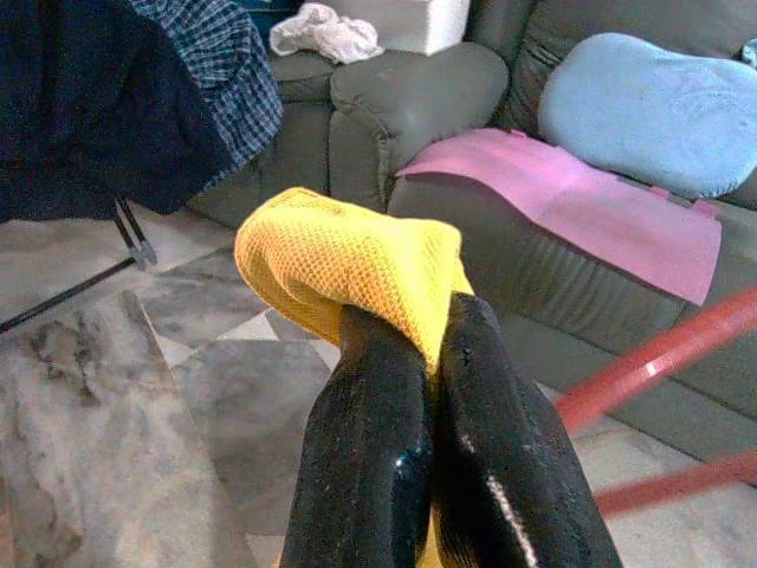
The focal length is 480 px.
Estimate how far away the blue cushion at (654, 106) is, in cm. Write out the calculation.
Real span ≈ 26.5 cm
Opposite edges: (637, 179), (668, 51)
Span in the image = √((668 − 637)² + (179 − 51)²) = 132 px
Depth = focal length × real span / span in the image = 480 × 26.5 / 132 = 96.4 cm
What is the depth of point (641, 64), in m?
1.003
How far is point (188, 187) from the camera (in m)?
0.729
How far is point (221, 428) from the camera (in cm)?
92.1
